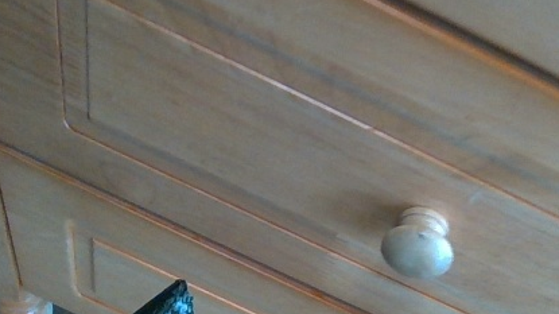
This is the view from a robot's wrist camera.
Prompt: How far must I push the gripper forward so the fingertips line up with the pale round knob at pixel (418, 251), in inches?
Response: 2.6 inches ahead.

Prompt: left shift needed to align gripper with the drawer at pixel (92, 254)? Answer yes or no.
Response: yes

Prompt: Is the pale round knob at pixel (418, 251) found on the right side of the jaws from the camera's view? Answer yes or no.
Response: yes

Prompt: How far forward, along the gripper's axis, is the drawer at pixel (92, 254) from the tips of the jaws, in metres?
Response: Close to 0.146 metres.

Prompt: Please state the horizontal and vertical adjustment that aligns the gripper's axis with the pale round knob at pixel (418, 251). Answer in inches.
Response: It's 0.4 inches right and 1.6 inches down.

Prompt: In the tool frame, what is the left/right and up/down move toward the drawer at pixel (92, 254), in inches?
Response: It's 5.9 inches left and 4.3 inches down.

